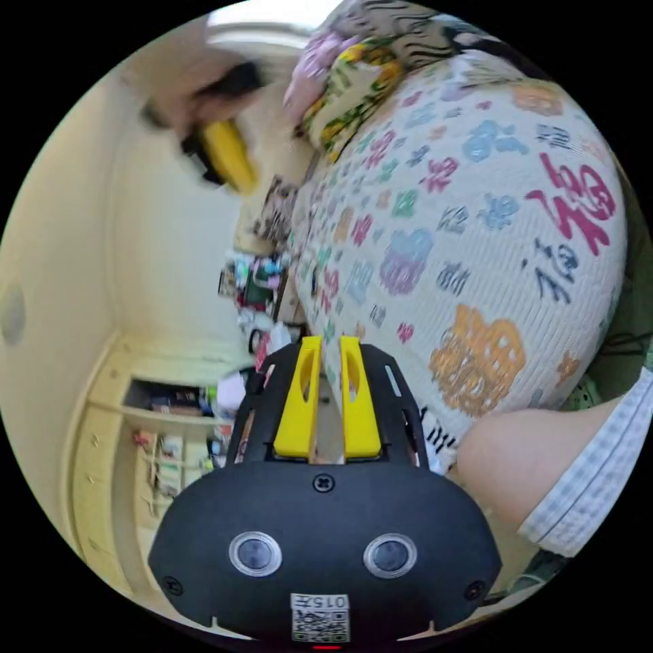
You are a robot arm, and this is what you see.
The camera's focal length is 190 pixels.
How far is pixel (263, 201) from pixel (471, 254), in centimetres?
Just about 212.0cm.
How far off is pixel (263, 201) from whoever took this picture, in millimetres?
Pixel (263, 201) sits about 1695mm away.
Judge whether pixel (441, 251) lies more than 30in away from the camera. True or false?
false
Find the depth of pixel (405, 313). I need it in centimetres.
Roughly 49.0cm from the viewpoint.
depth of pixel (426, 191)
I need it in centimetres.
The depth is 41.2cm.
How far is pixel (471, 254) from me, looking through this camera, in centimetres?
Approximately 31.7cm.
